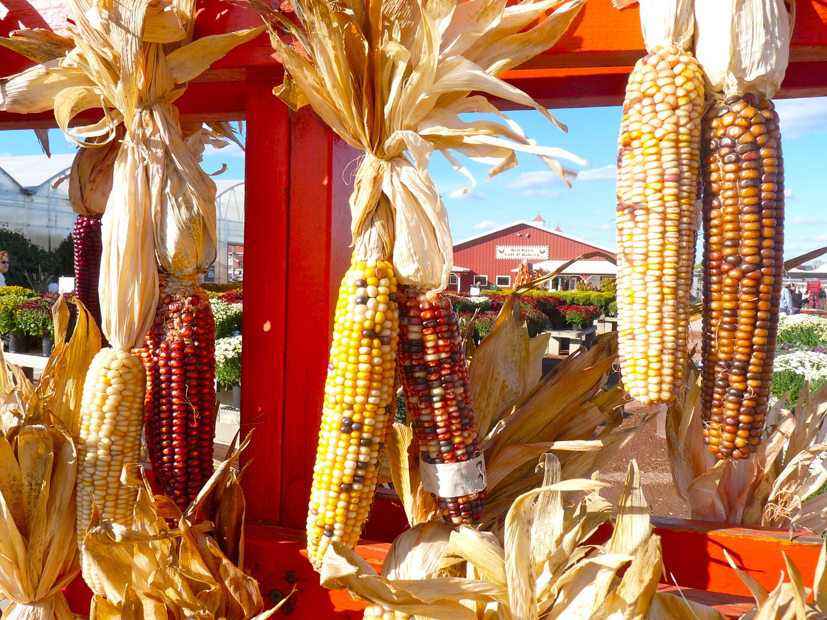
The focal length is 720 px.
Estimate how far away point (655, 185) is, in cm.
39.0
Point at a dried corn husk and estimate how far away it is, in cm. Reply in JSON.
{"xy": [94, 175], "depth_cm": 61.9}
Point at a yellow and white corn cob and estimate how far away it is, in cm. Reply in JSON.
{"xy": [656, 219], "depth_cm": 38.9}
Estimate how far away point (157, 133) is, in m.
0.483
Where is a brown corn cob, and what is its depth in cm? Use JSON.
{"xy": [741, 269], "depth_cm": 38.6}
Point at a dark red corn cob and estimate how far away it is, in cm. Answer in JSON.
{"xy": [439, 391], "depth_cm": 41.8}
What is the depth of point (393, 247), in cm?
42.7
